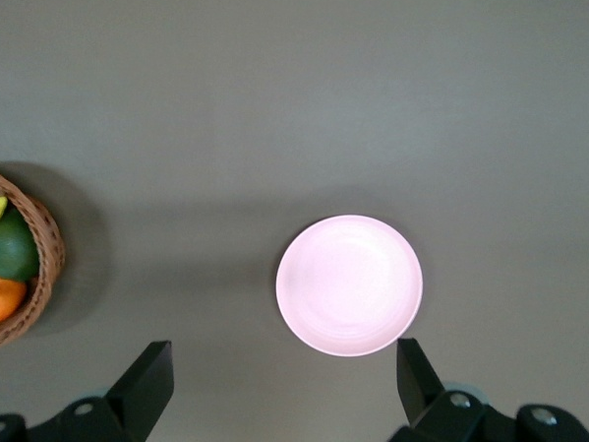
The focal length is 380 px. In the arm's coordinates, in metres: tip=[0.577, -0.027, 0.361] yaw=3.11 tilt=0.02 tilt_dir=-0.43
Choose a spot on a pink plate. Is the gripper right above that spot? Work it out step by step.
Pink plate: pixel (350, 286)
Going straight down, the gripper lands at: (304, 222)
Offset right in the picture ≈ 0.063 m
Offset up in the picture ≈ -0.090 m
Picture right, in the arm's axes = (cos(yaw), sin(yaw)) = (cos(3.11), sin(3.11)) = (-1.000, 0.032)
Picture up, in the arm's axes = (-sin(yaw), cos(yaw)) = (-0.032, -1.000)
Move = offset right * picture right + offset up * picture up = 0.063 * (-1.000, 0.032) + (-0.090) * (-0.032, -1.000) = (-0.060, 0.092) m
Goal = tip + move = (0.577, -0.027) + (-0.060, 0.092) = (0.517, 0.065) m
Distance to move = sqrt((-0.060)^2 + 0.092^2) = 0.110 m
Lined up (within 0.02 m)? 0.110 >= 0.02, so no
